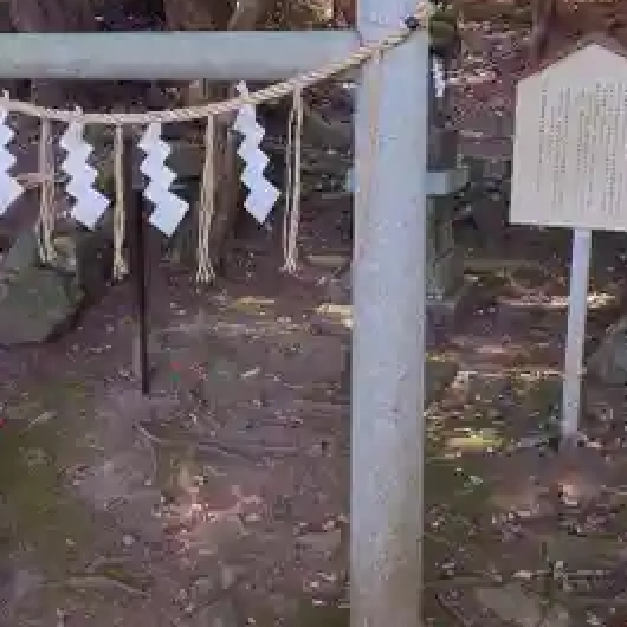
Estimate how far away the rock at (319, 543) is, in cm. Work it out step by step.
Endpoints: (296, 543), (343, 538)
True size ≈ 16.6 cm
Size in pixels = sqrt((343 - 296)^2 + (543 - 538)^2) = 47 px
Focal length ≈ 1060 px
Depth = focal length * true size / size in pixels = 1060 * 16.6 / 47 = 374.4 cm
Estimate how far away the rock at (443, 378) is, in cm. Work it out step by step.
Endpoints: (431, 358), (431, 403)
True size ≈ 20.9 cm
Size in pixels = 403 - 358 = 45 px
Depth = focal length * true size / size in pixels = 1060 * 20.9 / 45 = 492.3 cm
